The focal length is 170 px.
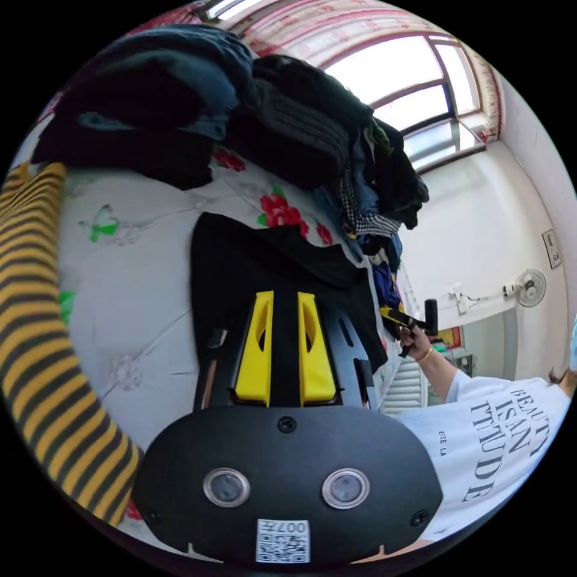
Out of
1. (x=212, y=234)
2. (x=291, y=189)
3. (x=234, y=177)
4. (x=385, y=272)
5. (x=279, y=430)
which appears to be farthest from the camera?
(x=385, y=272)

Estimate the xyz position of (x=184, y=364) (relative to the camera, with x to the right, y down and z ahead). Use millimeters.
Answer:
(-118, 78, 155)

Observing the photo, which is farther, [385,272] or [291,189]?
[385,272]

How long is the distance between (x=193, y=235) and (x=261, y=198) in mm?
205

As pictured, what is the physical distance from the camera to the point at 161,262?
0.166 m

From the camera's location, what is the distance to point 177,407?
131 millimetres

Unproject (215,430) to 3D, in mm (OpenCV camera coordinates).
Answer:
(-25, 45, 41)

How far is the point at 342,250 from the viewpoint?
1.645 ft

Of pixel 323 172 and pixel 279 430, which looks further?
pixel 323 172

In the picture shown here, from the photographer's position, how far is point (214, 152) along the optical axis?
0.279 meters

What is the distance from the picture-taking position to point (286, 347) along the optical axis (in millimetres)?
255

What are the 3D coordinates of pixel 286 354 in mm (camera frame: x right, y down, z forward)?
(-7, 93, 248)

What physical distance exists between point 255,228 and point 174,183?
0.167 m

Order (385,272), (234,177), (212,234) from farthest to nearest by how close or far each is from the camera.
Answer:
(385,272), (234,177), (212,234)

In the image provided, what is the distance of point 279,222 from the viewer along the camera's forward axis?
36.0cm

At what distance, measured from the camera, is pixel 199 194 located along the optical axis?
0.229m

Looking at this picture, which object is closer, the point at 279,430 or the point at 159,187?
the point at 279,430

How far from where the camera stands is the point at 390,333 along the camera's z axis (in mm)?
734

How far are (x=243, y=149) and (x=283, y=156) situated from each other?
3.98 inches

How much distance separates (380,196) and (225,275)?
1.440 ft

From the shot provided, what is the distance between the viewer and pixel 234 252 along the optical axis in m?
0.229

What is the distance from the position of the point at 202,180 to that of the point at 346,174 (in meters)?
0.389

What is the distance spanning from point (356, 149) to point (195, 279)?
49.7 cm
